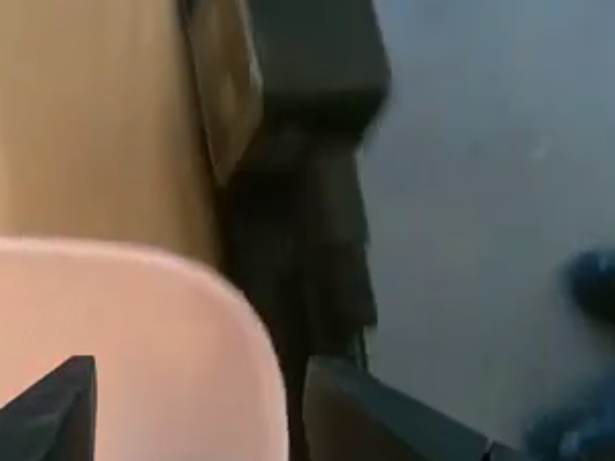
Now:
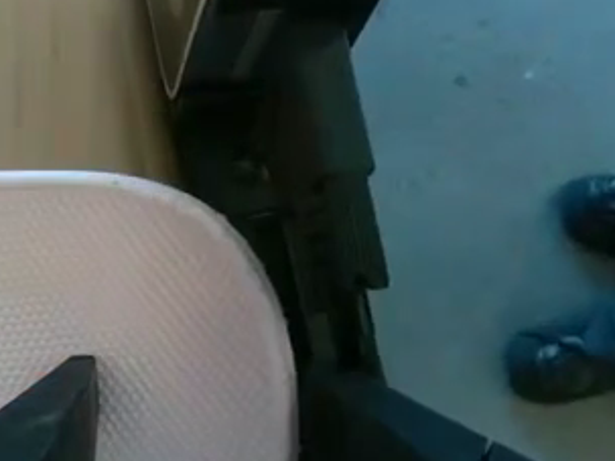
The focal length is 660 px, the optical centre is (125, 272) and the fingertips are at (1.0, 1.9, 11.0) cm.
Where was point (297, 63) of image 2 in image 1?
[312, 162]
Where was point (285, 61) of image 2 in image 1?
[304, 160]
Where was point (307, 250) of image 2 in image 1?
[314, 304]
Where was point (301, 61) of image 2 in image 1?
[315, 161]
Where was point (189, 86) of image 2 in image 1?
[230, 172]
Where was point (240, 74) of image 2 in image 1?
[270, 165]
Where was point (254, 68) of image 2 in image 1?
[281, 161]
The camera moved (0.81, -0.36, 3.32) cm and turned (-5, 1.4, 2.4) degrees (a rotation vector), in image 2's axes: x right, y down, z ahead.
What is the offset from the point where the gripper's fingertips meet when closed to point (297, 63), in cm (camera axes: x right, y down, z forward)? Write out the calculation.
Match in image 1: (312, 162)
Lens distortion: small
With the camera's turn undone = (312, 162) rotated by (5, -1.4, -2.4) degrees = (292, 95)
Shift in y = 95 - 63 = 32 px
Pixels from centre = 95 - 272 = -177 px
Depth = (focal length * move down - pixels from centre * move ahead) / shift = (660 * (-0.36) - (-177) * 3.32) / 32 = (-237.6 - (-587.64)) / 32 = 350.04 / 32 = 10.9 cm
Right of the camera = (x - centre x) * depth / focal length = (297 - 125) * 10.9 / 660 = 2.8 cm
Down from the camera = (y - centre y) * depth / focal length = (63 - 272) * 10.9 / 660 = -3.5 cm
From the fingertips = (right, down, depth) - fingertips = (2.8, -3.5, 10.9) - (1.0, 1.9, 11.0) = (1.8, -5.4, -0.1) cm
Is that point where the fingertips would close? no
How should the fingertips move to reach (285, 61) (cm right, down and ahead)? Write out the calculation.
Match in image 1: (304, 160)
Lens distortion: small
With the camera's turn undone = (304, 160) rotated by (5, -1.4, -2.4) degrees = (284, 93)
Shift in y = 93 - 61 = 32 px
Pixels from centre = 93 - 272 = -179 px
Depth = (focal length * move down - pixels from centre * move ahead) / shift = (660 * (-0.36) - (-179) * 3.32) / 32 = (-237.6 - (-594.28)) / 32 = 356.68 / 32 = 11.1 cm
Right of the camera = (x - centre x) * depth / focal length = (285 - 125) * 11.1 / 660 = 2.7 cm
Down from the camera = (y - centre y) * depth / focal length = (61 - 272) * 11.1 / 660 = -3.5 cm
From the fingertips = (right, down, depth) - fingertips = (2.7, -3.5, 11.1) - (1.0, 1.9, 11.0) = (1.7, -5.4, 0.1) cm
Is that point where the fingertips would close? no
